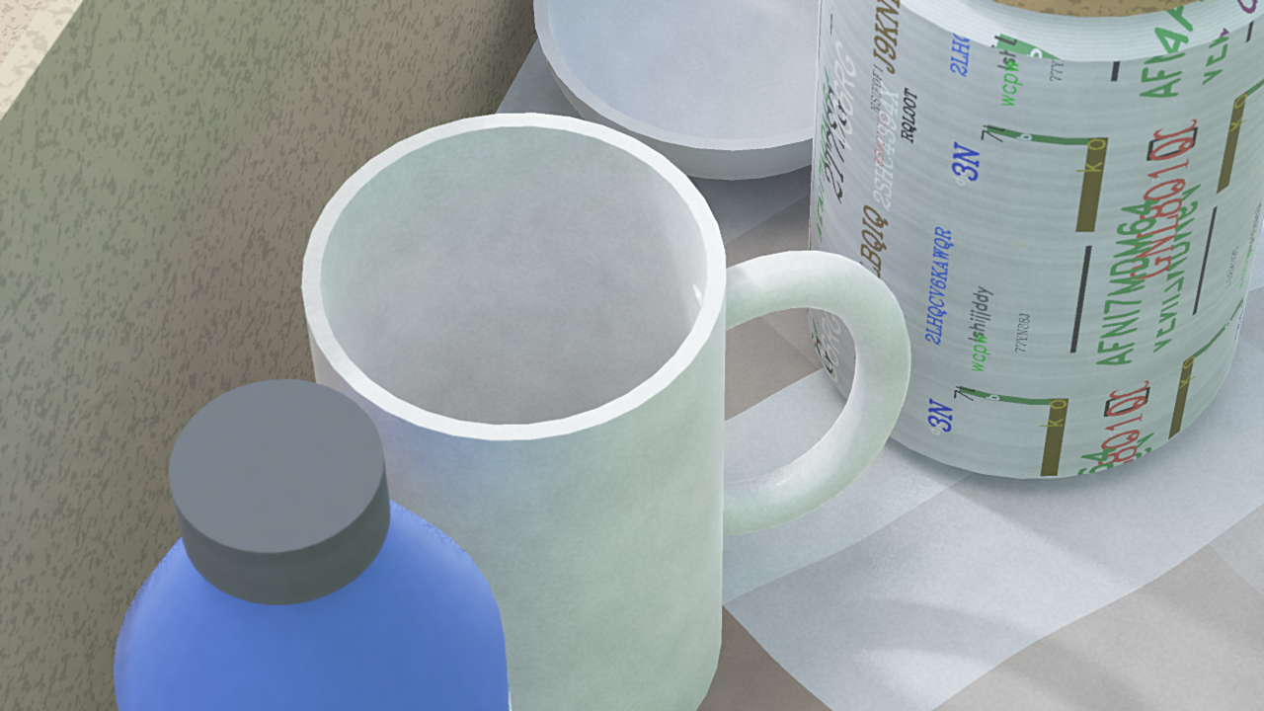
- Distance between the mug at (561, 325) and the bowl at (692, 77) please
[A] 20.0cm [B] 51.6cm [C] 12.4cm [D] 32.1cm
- C
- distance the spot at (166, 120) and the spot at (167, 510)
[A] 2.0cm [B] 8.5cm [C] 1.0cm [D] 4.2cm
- B
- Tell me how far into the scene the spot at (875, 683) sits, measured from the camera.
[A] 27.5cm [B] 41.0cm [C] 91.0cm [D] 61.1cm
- D
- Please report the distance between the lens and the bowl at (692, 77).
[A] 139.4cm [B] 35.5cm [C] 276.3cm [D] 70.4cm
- D
